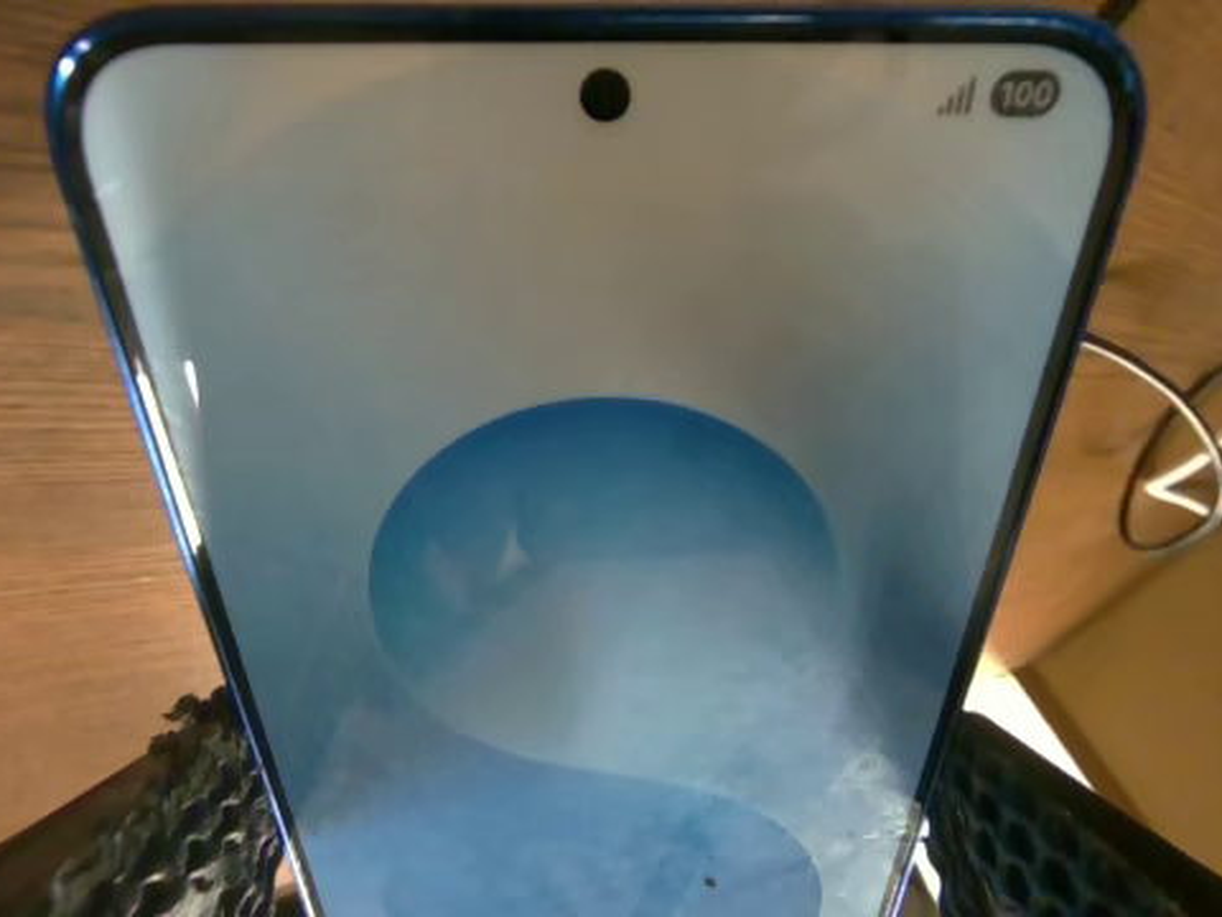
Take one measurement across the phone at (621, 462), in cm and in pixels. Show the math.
True size ≈ 8.3 cm
Edges: (156, 462), (1039, 462)
Size in the image = 1039 − 156 = 883 px
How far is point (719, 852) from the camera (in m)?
0.104
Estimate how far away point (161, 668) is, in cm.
19.6
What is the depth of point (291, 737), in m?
0.092
